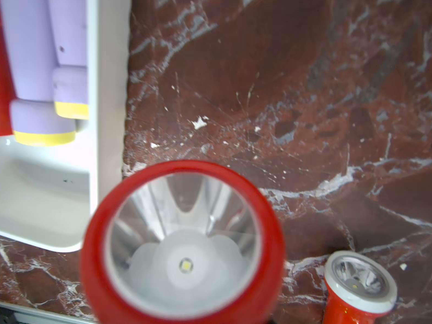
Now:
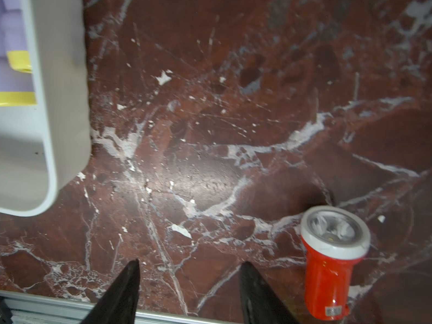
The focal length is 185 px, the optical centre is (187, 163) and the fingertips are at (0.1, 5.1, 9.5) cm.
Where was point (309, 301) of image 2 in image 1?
out of view
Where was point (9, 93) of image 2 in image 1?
[46, 135]
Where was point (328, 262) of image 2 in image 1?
[350, 310]
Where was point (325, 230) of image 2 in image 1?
[350, 277]
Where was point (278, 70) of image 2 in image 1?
[313, 125]
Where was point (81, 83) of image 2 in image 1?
[121, 125]
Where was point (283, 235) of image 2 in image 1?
[304, 275]
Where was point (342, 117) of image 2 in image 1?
[372, 172]
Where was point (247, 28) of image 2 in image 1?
[286, 85]
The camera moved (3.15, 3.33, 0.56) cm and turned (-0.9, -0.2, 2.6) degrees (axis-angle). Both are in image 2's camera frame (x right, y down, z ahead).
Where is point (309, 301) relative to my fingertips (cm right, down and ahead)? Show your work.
Match in image 1: out of view, so can't triangulate
Estimated depth: about 20.0 cm
Right of the camera: about 13.3 cm
Down from the camera: about 14.0 cm
From the fingertips = (right, down, depth) - fingertips = (13.3, 14.0, 20.0) - (0.1, 5.1, 9.5) = (13.2, 8.9, 10.5) cm
If I closed now, would that point be between the fingertips? no
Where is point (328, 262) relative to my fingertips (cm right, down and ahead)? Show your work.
Match in image 1: (350, 310)
Lens distortion: small, but non-square pixels can throw off triangulation
Estimated depth: about 16.0 cm
Right of the camera: about 12.2 cm
Down from the camera: about 8.0 cm
From the fingertips = (right, down, depth) - fingertips = (12.2, 8.0, 16.0) - (0.1, 5.1, 9.5) = (12.1, 2.9, 6.5) cm
If I closed now, would that point be between the fingertips? no
